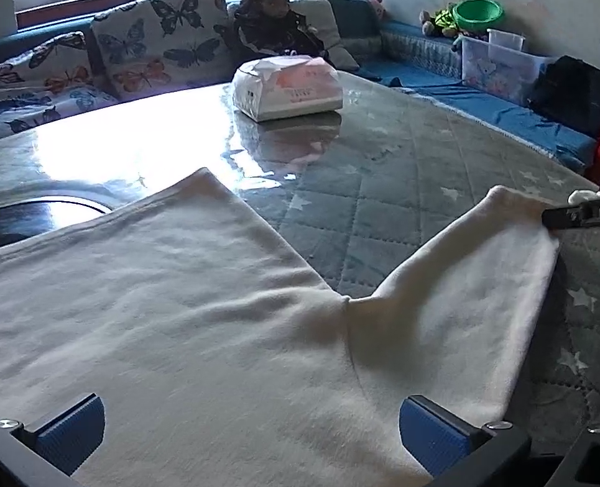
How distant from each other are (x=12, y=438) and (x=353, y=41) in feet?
8.49

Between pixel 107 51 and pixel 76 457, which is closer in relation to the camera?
pixel 76 457

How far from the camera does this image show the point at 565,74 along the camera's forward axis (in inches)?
67.51

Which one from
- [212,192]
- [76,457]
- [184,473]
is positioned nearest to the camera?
[76,457]

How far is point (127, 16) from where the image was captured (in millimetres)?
1658

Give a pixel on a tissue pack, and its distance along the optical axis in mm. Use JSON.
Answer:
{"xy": [288, 88], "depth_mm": 542}

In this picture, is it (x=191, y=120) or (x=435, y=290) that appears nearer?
(x=435, y=290)

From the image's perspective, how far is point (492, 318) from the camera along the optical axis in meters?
0.26

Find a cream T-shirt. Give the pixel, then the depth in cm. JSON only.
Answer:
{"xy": [156, 321], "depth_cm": 25.0}

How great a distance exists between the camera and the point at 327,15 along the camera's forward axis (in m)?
2.21

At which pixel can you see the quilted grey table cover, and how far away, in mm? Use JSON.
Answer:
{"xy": [374, 185], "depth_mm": 413}

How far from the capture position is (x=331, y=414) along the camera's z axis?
0.20 metres

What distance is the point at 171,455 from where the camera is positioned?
18.0 cm

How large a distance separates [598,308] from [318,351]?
0.707 feet

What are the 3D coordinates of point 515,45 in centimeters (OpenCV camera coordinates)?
(101.7, -93.4, 184.9)

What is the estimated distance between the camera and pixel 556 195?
0.43 meters

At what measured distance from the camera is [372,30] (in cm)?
246.1

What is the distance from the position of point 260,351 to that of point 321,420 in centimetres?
5.2

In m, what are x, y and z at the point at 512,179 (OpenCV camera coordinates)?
(0.226, -0.071, 0.452)

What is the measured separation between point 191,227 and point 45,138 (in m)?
0.33
